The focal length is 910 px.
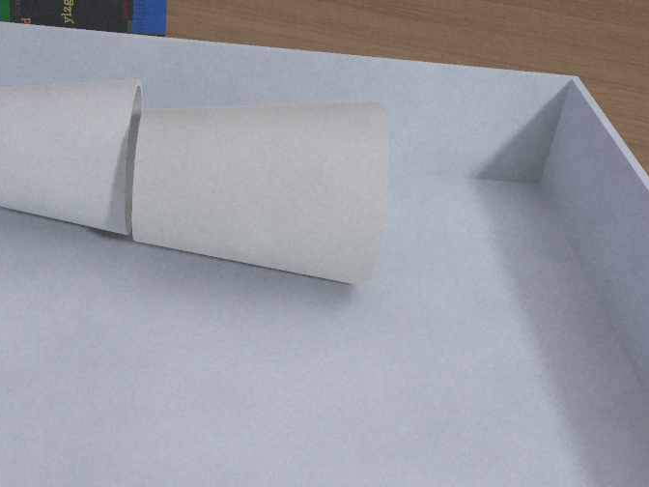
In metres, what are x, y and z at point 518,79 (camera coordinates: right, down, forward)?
(0.114, -0.096, 0.540)

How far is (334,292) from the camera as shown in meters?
0.458

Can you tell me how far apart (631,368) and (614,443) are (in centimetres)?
5.5

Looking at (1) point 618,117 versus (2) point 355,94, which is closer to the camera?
(2) point 355,94

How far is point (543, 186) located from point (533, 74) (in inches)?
2.89

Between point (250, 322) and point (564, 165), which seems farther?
point (564, 165)

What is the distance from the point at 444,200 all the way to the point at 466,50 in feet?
0.861

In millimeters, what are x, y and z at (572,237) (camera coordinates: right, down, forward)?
(141, -4, 523)

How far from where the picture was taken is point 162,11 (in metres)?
0.586

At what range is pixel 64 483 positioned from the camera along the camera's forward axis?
0.336 m

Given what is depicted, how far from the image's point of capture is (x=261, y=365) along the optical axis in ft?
1.329

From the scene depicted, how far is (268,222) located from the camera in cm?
41.2

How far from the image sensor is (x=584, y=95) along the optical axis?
0.524 metres

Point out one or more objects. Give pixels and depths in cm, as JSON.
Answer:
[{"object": "cup", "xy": [267, 185], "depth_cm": 40.7}]

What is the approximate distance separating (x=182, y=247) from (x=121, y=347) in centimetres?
5.8

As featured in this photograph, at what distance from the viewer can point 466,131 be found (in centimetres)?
55.7

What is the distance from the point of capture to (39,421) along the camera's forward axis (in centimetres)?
35.9
